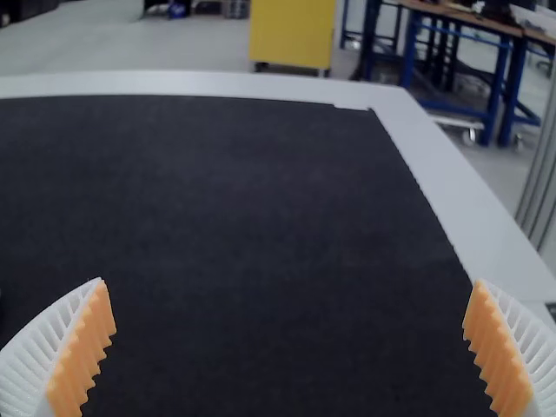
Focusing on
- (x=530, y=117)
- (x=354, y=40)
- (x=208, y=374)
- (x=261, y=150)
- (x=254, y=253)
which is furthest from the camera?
(x=354, y=40)

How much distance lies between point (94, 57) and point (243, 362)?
4.249 metres

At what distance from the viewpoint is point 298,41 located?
3524 millimetres

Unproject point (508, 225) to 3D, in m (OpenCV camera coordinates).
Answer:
(0.290, 0.009, 0.560)

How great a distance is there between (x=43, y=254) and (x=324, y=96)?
2.262ft

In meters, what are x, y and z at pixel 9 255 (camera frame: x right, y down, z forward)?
(-0.281, 0.038, 0.410)

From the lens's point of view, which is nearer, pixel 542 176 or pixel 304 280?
pixel 304 280

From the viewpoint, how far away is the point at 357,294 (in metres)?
0.420

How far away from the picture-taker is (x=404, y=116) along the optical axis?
904 millimetres

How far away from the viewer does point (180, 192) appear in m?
0.555

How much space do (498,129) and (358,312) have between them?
318.2 cm

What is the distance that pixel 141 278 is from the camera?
0.410 meters

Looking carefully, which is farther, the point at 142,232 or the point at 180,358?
the point at 142,232

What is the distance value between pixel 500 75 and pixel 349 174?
2.736 metres

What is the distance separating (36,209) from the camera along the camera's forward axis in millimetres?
490

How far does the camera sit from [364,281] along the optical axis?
1.436 ft

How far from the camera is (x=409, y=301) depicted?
0.417 meters

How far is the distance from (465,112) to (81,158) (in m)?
2.834

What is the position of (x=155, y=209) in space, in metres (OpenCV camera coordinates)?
(-0.143, -0.010, 0.514)

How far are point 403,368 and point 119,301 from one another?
23.9 cm

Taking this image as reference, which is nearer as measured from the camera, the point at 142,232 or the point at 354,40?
the point at 142,232

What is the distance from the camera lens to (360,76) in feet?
12.115

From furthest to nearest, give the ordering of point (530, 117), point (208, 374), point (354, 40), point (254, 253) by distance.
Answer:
1. point (354, 40)
2. point (530, 117)
3. point (254, 253)
4. point (208, 374)
